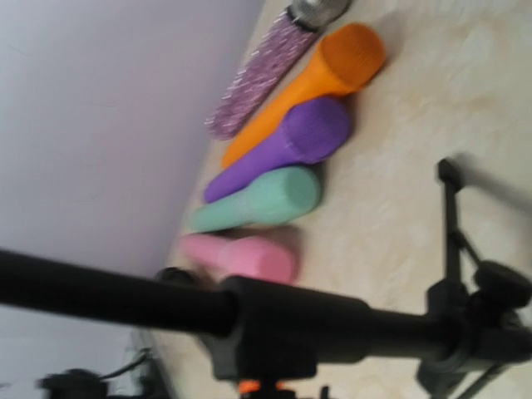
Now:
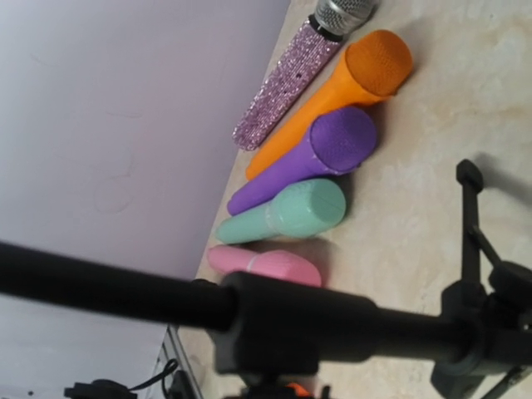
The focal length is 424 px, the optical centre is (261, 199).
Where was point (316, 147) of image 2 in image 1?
[290, 136]
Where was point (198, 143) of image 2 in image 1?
[173, 132]
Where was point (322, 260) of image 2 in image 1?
[295, 246]
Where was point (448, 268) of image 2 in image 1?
[417, 252]
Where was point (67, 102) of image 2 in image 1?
[43, 90]
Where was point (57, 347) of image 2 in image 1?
[31, 337]
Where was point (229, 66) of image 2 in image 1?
[205, 56]
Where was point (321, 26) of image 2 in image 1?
[298, 17]
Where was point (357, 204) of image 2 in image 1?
[330, 192]
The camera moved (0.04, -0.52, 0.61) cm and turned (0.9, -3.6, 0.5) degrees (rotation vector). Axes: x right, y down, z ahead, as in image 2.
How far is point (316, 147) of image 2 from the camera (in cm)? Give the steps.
Same point in image 1: (290, 136)
Lens distortion: small
Corrected for the turn = (290, 136) rotated by (-0.9, 3.6, -0.5) degrees = (316, 142)
Shift in y = 142 - 147 = -5 px, too small to triangulate
Depth ≈ 30.8 cm
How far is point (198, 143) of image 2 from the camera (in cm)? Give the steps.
Same point in image 1: (173, 132)
Lens distortion: small
Corrected for the turn = (173, 132) rotated by (-0.9, 3.6, -0.5) degrees = (200, 140)
Shift in y = 140 - 143 = -3 px, too small to triangulate
Depth ≈ 61.3 cm
